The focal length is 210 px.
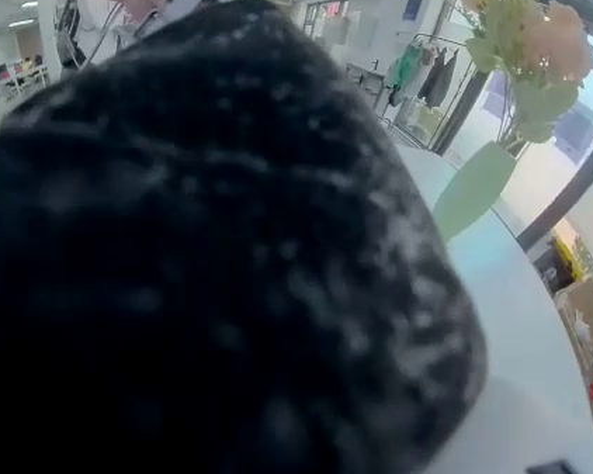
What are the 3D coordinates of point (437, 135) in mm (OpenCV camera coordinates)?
(1985, -1371, 2538)

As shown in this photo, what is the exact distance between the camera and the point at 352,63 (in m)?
3.04

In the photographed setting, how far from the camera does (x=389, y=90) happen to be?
2.68m

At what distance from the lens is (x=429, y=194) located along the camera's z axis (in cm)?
32.2

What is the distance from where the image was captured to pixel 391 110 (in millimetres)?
3006

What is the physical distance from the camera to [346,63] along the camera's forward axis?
311.7cm

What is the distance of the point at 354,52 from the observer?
2.97 m

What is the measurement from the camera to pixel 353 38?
2.85 metres

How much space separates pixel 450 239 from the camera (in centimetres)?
25.7

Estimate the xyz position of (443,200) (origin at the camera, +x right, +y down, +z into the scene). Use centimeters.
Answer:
(18.4, -4.4, 24.0)

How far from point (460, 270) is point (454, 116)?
318.9 centimetres

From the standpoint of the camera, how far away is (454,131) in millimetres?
2323

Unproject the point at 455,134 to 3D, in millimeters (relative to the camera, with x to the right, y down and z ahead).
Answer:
(2124, -1312, 2321)
